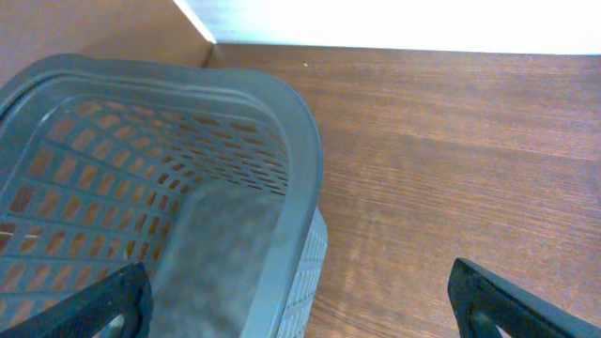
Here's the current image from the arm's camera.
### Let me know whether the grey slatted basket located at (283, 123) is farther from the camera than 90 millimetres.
yes

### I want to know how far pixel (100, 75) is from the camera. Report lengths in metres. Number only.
0.241

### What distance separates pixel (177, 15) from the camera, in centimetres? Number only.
56.7

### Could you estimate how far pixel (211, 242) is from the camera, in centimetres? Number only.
46.0

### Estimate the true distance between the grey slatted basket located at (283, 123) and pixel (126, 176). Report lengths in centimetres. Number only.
29.8

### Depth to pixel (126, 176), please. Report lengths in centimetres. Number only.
37.9

